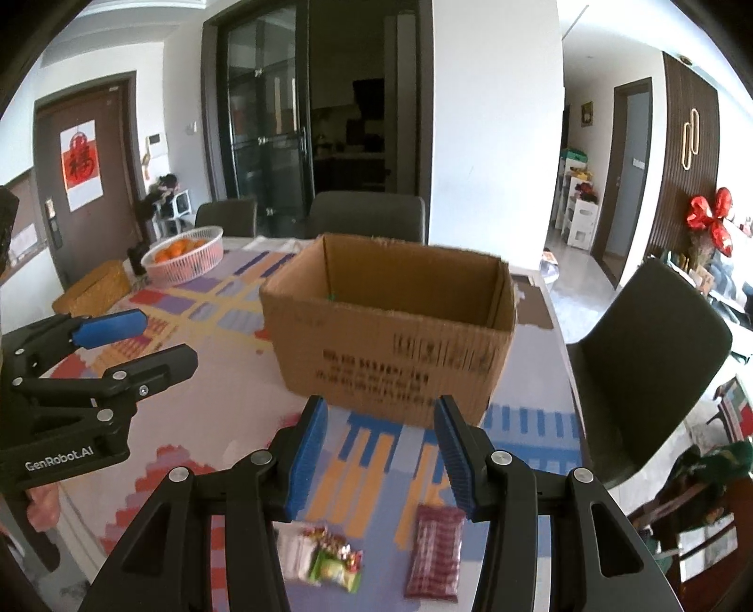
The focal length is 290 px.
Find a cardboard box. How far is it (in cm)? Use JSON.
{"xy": [377, 326], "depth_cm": 23.1}
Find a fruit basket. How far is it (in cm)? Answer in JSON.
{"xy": [189, 253], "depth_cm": 57.2}
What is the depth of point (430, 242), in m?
1.443
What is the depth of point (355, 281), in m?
0.387
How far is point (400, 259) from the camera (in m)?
0.347
